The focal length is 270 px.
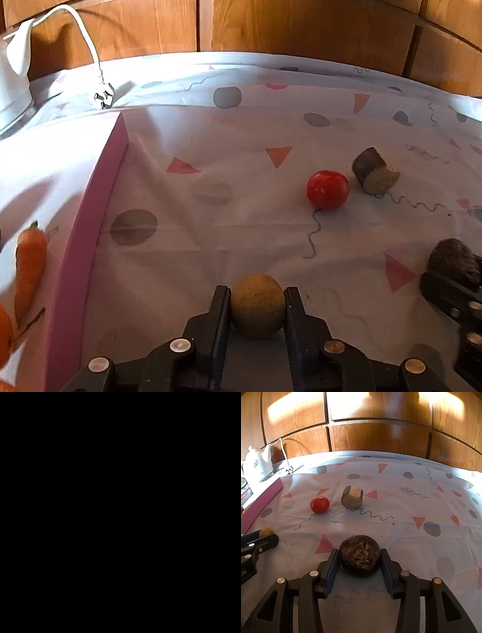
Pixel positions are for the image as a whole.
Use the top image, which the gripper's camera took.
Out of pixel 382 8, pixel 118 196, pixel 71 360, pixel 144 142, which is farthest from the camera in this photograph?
pixel 382 8

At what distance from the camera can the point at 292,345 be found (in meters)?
0.080

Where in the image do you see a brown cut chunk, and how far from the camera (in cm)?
[375,177], 18.3 cm

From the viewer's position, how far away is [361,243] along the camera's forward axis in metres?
0.156

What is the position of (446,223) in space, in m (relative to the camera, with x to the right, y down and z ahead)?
(0.168, 0.019, 0.174)

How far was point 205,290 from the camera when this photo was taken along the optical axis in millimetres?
127

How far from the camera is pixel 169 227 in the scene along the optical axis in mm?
156

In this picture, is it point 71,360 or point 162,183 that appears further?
point 162,183

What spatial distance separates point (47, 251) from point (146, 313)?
0.082 meters

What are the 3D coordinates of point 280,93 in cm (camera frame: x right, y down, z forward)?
(4.2, -11.4, 28.3)

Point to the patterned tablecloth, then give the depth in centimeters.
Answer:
(240,162), 21.1 centimeters

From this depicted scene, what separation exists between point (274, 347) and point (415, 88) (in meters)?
0.518

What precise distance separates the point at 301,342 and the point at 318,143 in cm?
20.0

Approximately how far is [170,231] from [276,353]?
3.53 inches

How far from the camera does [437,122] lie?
31.3cm

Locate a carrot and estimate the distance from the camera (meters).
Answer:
(30, 264), 0.112 meters

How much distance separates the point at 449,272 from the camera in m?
0.120

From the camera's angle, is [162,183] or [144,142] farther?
[144,142]

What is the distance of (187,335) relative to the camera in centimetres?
8.1

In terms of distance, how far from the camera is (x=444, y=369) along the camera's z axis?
0.090 m

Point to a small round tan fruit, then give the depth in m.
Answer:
[257,305], 0.100 m
